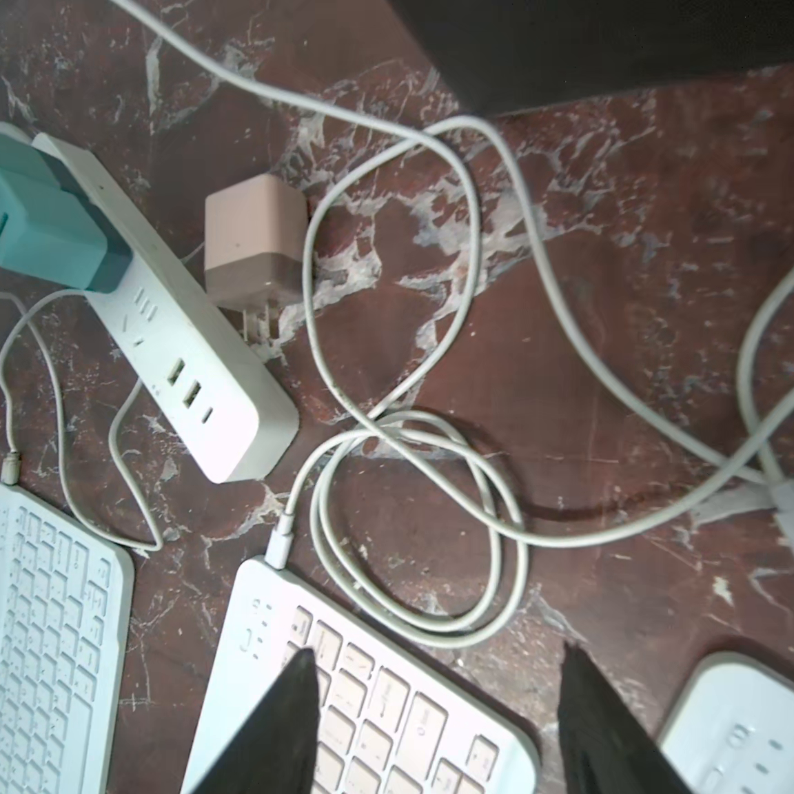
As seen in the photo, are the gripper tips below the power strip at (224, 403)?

Yes.

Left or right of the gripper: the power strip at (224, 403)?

Left.

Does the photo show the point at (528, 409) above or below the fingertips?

Above.

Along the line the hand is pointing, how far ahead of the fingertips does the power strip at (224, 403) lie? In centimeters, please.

11.4 centimeters.

